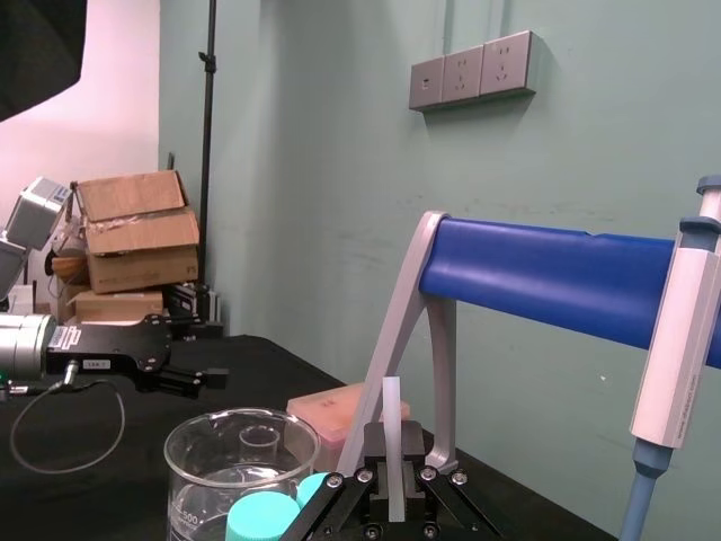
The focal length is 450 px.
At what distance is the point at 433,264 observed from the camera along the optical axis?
15.14 inches

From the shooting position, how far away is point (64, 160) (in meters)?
2.229

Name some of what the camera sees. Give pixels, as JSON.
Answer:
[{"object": "rod", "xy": [392, 433]}]

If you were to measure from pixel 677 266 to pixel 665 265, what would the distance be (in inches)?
1.45

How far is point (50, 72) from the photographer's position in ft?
3.481

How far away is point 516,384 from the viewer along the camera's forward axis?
2.534ft

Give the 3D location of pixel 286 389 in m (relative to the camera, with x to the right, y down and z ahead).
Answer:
(-0.114, 0.163, 0.648)

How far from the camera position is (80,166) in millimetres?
2273

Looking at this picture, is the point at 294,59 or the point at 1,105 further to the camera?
the point at 294,59

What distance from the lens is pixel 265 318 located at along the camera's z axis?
1507 millimetres

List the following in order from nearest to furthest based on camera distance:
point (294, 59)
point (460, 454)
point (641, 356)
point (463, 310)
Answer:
point (460, 454)
point (641, 356)
point (463, 310)
point (294, 59)

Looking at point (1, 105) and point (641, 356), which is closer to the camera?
point (641, 356)

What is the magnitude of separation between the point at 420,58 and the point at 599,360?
2.219ft

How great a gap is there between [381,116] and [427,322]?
481mm

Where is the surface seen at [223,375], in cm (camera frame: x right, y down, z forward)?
(-12.9, 8.9, 40.3)

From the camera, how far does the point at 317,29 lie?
1.203m

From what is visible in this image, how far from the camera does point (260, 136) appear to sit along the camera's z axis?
4.869ft

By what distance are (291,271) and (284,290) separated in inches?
2.96
